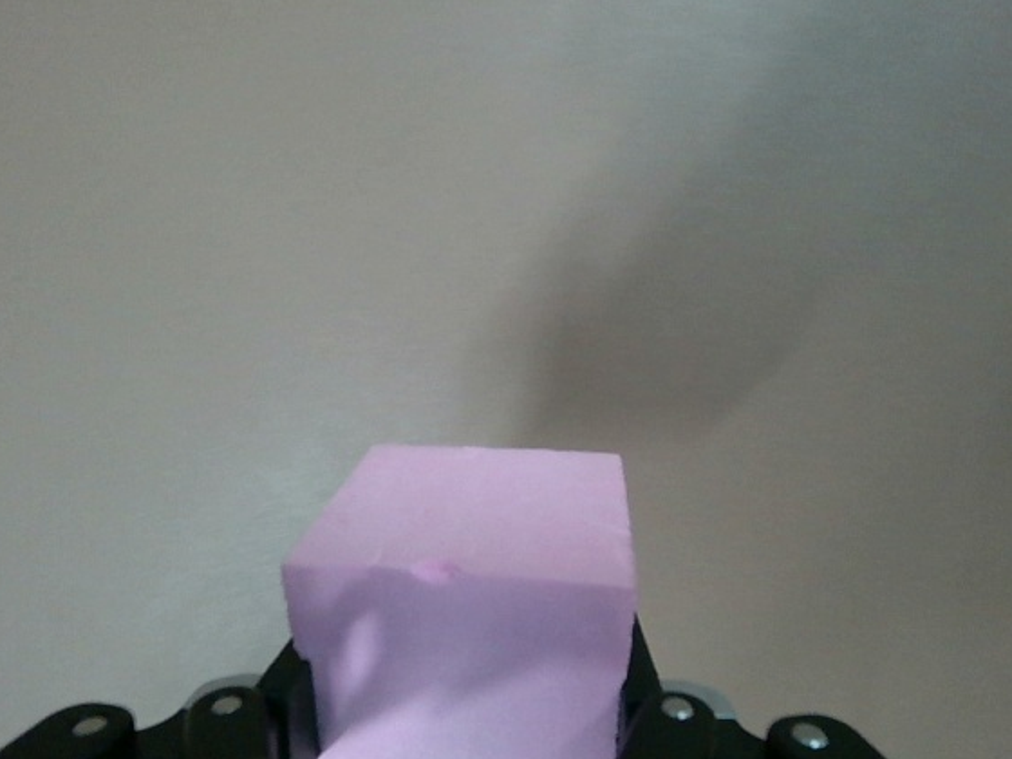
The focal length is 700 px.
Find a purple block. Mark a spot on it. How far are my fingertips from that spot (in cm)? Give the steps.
Where the fingertips would meet: at (473, 662), depth ≈ 16.4 cm
Purple block: at (461, 584), depth ≈ 11.9 cm
Forward = object depth - fingertip depth = 11.9 - 16.4 = -4.5 cm
Right of the fingertips ≈ 0.1 cm
Down from the fingertips ≈ -3.1 cm
Total distance = √(forward² + right² + down²) = √((-4.5)² + 0.1² + (-3.1)²) = 5.5 cm
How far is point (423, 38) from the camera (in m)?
0.25
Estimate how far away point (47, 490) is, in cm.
29.0
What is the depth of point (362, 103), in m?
0.26
